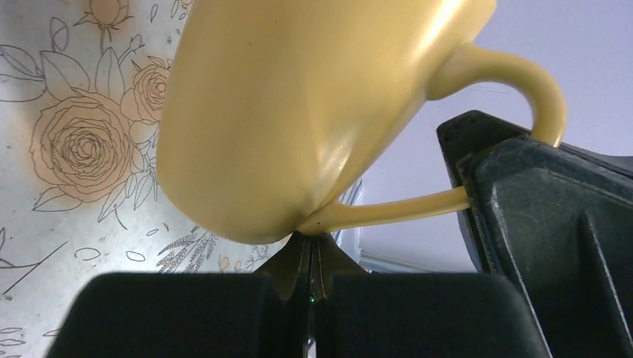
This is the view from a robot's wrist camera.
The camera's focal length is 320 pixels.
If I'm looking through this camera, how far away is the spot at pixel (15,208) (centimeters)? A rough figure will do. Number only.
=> 10
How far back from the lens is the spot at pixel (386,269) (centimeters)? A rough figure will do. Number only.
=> 76
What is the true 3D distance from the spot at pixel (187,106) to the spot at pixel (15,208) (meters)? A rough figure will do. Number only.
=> 0.07
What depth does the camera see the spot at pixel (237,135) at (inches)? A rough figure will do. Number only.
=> 4
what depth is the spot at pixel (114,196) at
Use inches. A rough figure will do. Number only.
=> 5
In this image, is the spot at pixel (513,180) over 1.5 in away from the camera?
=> Yes
